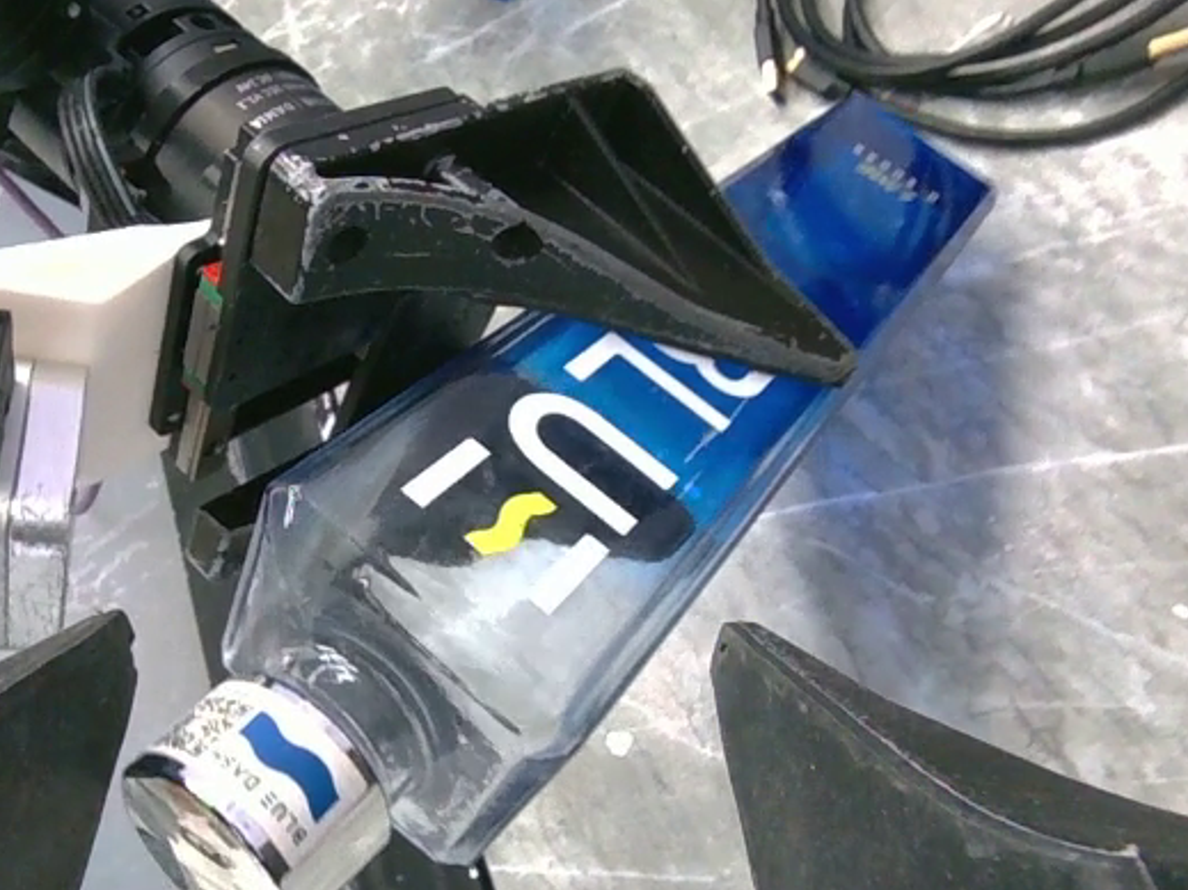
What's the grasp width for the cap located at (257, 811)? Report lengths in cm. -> 3.1
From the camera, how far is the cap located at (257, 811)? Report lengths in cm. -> 12.7
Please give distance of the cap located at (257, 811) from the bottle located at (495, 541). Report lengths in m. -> 0.054
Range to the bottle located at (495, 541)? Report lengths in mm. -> 154
